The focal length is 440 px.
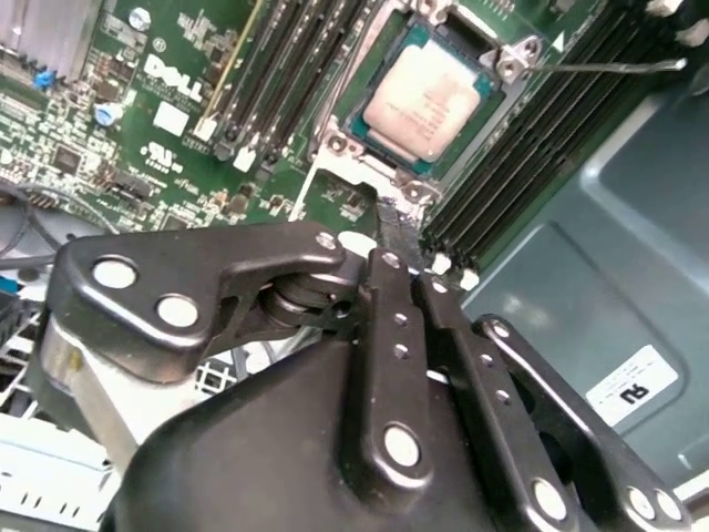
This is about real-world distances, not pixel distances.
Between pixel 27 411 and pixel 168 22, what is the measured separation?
18.9cm

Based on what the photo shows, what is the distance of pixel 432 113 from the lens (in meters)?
0.201

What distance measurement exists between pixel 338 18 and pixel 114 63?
100 millimetres

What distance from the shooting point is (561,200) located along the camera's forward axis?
230mm

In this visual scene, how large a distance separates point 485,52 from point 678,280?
0.122 metres

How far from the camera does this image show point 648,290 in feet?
0.547

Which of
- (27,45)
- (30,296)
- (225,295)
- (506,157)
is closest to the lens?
(225,295)

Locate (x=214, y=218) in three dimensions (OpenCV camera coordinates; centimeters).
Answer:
(-7.4, -2.4, 23.4)

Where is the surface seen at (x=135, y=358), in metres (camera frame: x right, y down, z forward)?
(-0.032, 0.014, 0.065)

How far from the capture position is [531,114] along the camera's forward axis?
209 millimetres

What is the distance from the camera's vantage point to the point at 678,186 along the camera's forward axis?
0.179 m

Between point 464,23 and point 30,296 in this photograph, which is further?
point 30,296

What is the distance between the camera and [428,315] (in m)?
0.113

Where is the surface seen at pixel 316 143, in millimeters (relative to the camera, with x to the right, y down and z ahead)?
(-18, -58, 214)

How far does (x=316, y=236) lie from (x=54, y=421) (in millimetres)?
184

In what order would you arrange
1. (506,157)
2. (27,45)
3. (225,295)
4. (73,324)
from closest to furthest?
(73,324), (225,295), (27,45), (506,157)

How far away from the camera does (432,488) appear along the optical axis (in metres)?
0.066

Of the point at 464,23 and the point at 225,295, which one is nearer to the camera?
the point at 225,295

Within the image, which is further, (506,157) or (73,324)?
(506,157)

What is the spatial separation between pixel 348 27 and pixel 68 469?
245mm

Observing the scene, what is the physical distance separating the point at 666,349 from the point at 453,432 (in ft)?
0.382

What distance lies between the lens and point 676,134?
7.55 inches

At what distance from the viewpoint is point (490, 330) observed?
116mm
